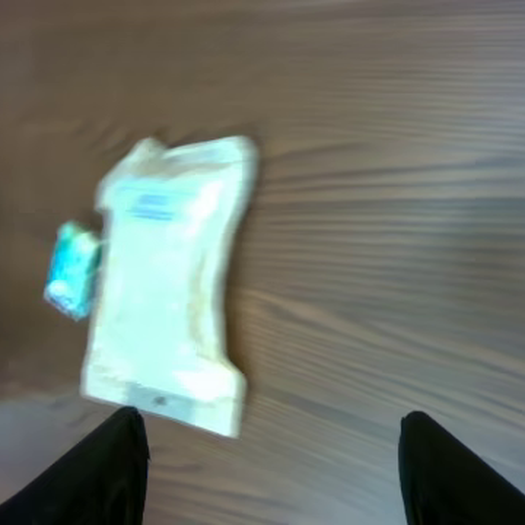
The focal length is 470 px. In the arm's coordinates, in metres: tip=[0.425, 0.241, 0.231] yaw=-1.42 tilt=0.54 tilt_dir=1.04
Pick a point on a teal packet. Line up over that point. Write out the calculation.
Teal packet: pixel (76, 255)
Where the gripper would land: (439, 283)
Offset right in the image ≈ -0.300 m
Offset up in the image ≈ 0.007 m
Image right, in the arm's axes = (cos(yaw), sin(yaw)) = (cos(-1.42), sin(-1.42)) = (0.150, -0.989)
Image up, in the arm's axes = (-sin(yaw), cos(yaw)) = (0.989, 0.150)
Move = offset right · image right + offset up · image up = -0.300 · (0.150, -0.989) + 0.007 · (0.989, 0.150) = (-0.038, 0.298) m
Goal = tip + move = (0.425, 0.241) + (-0.038, 0.298) = (0.387, 0.539) m
Distance to move = √((-0.038)² + 0.298²) = 0.300 m
Lined up before moving (within 0.02 m)? 0.300 ≥ 0.02, so no
